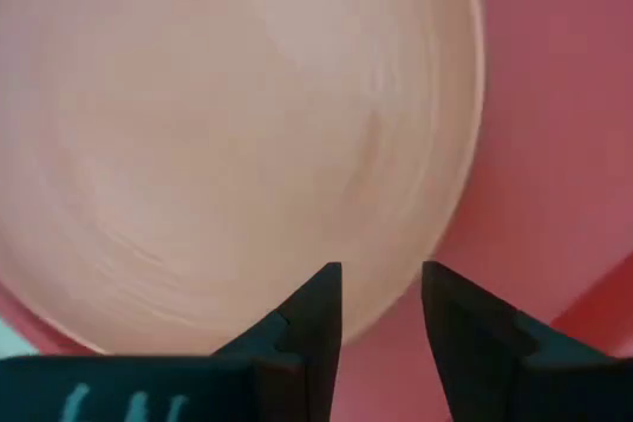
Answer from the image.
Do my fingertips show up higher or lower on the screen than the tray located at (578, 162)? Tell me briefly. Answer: In the photo, the fingertips appear lower than the tray located at (578, 162).
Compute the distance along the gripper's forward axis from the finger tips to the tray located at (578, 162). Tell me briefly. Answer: 5.1 centimeters in the pointing direction.
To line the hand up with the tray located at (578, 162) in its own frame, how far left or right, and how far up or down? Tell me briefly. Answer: Shift 8.2 centimeters to the right and 2.1 centimeters up.
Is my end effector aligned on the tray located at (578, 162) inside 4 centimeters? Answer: No.
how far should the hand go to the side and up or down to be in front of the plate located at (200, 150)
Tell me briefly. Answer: Approximately 7.4 centimeters to the left and 2.1 centimeters up.
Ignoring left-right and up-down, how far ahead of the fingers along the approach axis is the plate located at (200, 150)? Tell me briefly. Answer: About 7.2 centimeters.
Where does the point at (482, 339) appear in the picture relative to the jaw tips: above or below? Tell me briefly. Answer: The point at (482, 339) appears below the jaw tips in the picture.
